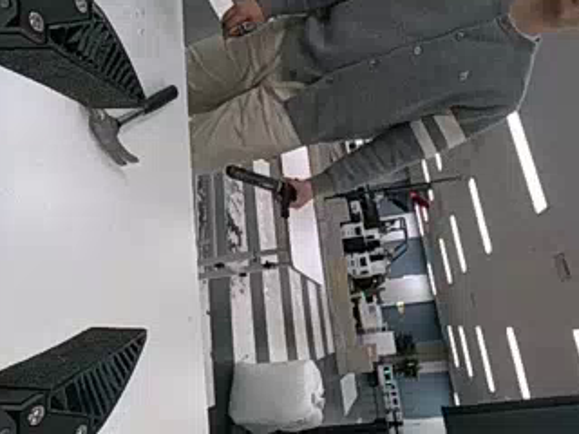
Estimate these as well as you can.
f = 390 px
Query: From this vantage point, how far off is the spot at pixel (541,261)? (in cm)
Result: Approximately 430.2 cm.
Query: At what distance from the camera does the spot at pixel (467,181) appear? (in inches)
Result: Approximately 265.8 in.
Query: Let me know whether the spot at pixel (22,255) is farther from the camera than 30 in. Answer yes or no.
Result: No.
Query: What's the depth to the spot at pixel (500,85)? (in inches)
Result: Approximately 40.1 in.
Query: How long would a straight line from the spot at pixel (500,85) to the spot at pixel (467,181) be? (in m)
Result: Approximately 6.266 m.
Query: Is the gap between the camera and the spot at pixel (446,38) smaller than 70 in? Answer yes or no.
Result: Yes.
